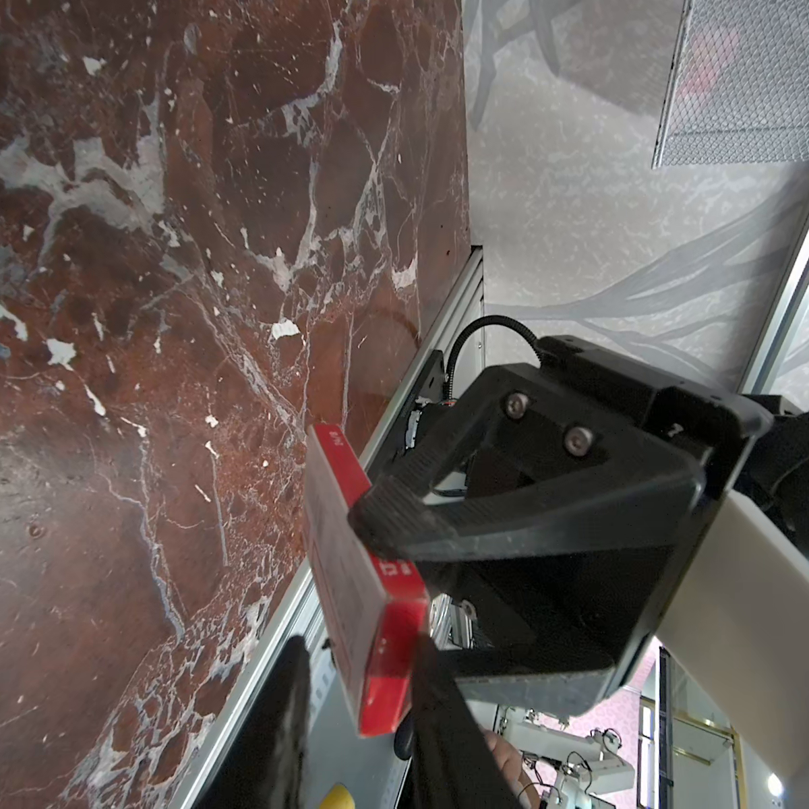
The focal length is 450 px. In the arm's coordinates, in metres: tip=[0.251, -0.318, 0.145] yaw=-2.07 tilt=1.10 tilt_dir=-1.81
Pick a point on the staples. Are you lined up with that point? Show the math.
Staples: at (338, 553)
Going straight down, the gripper lands at: (356, 665)
Gap right in the picture ≈ 0.015 m (as if seen from straight overhead; perspective puts the point's pixel left of the landing spot)
Gap up in the picture ≈ 0.012 m
Picture right, in the arm's axes = (cos(yaw), sin(yaw)) = (cos(-2.07), sin(-2.07)) = (-0.479, -0.878)
Picture up, in the arm's axes = (-sin(yaw), cos(yaw)) = (0.878, -0.479)
Move = gap right × picture right + gap up × picture up = 0.015 × (-0.479, -0.878) + 0.012 × (0.878, -0.479) = (0.003, -0.019) m
Goal = tip + move = (0.251, -0.318) + (0.003, -0.019) = (0.254, -0.337) m
Length of the move = √(0.003² + (-0.019)²) = 0.019 m
Lined up (within 0.02 m)? 0.019 < 0.02, so yes
